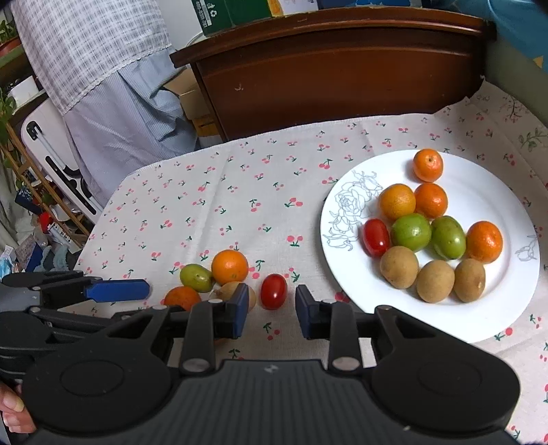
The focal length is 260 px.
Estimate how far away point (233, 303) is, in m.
0.106
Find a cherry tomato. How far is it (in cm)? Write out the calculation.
Pixel: (274, 286)
Opposite edges: (260, 291), (286, 291)
Size in pixels = 286 − 260 = 26 px
Actual size ≈ 1.9 cm
Distance from the camera = focal length × actual size ÷ size in pixels = 260 × 1.9 ÷ 26 = 19.0 cm
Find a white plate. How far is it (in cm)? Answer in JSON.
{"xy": [478, 196], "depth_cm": 18.8}
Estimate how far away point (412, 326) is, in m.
0.072
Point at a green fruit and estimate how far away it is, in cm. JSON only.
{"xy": [410, 232], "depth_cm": 16.4}
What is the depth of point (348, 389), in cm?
4.7
